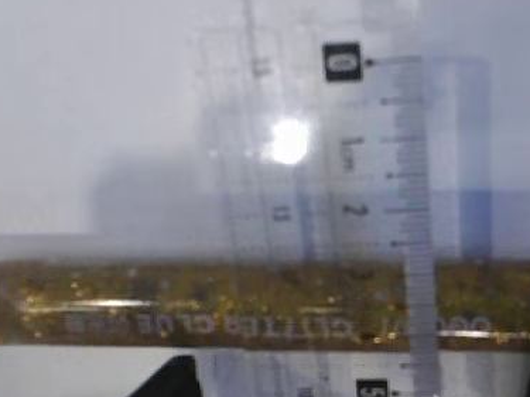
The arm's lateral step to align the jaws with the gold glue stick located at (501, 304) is 0.021 metres to the right.
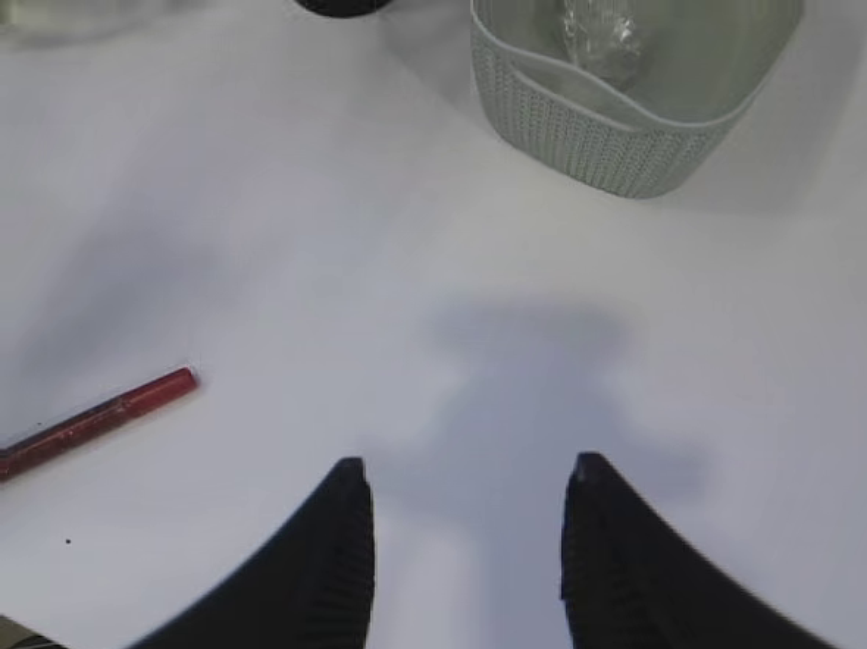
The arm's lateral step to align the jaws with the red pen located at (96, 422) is 0.178 metres to the left.
